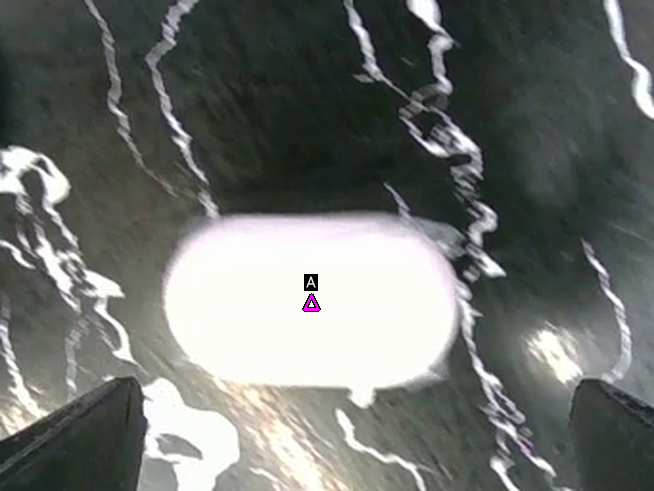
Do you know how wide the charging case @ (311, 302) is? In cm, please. Around 4.1 cm.
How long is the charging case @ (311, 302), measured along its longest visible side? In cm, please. Around 6.8 cm.
